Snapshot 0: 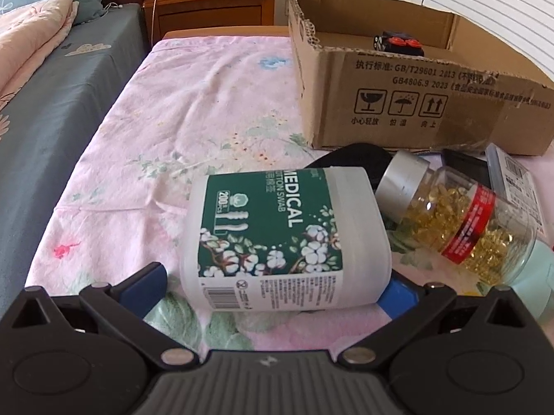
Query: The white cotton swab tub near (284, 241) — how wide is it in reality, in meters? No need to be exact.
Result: 0.08 m.
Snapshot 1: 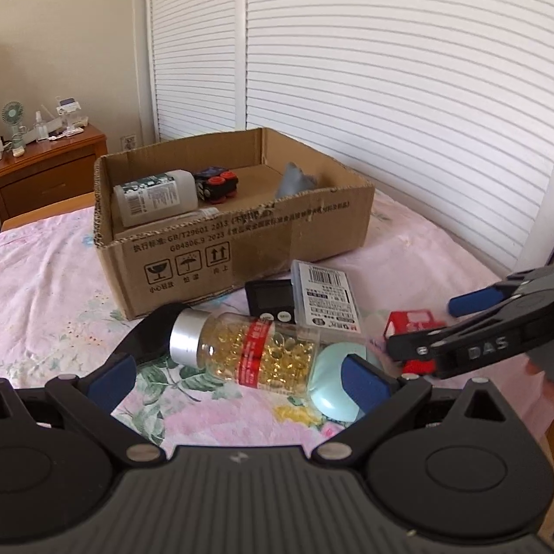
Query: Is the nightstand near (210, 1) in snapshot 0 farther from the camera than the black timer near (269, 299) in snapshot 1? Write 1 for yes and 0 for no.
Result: 1
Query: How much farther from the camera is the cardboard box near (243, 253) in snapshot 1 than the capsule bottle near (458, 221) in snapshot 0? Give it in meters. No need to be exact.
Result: 0.13 m.
